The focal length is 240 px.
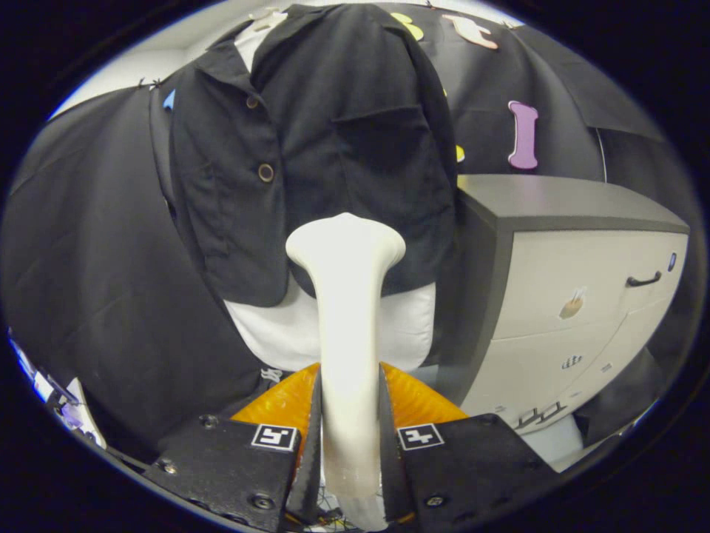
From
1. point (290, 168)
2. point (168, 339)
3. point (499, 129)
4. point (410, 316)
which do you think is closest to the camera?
point (290, 168)

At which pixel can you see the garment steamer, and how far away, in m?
[347,326], 0.132 m

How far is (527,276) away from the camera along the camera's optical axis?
0.186m

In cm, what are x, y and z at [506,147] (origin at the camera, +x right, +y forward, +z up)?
(49.8, 56.5, 45.1)

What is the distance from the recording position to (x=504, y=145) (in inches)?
22.16

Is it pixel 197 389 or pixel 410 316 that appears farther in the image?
pixel 197 389

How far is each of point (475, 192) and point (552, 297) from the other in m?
0.169

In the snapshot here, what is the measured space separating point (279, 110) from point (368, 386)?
0.326 meters

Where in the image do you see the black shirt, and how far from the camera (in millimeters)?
(324, 148), 231 millimeters

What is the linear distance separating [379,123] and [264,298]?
29.8cm

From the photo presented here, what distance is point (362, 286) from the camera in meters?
0.147

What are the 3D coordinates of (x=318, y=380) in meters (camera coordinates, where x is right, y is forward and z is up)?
(-0.020, 0.117, -0.072)

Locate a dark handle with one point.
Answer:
[645, 280]

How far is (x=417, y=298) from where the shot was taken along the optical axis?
283 mm

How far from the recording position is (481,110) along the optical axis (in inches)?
20.20

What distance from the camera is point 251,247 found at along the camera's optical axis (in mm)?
291

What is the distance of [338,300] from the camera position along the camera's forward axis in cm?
14.2

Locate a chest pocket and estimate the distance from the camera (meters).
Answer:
(384,137), 0.218 meters

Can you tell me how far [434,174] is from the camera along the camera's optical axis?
0.784 ft

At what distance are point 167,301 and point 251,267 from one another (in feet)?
2.775

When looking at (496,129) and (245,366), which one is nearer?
(496,129)
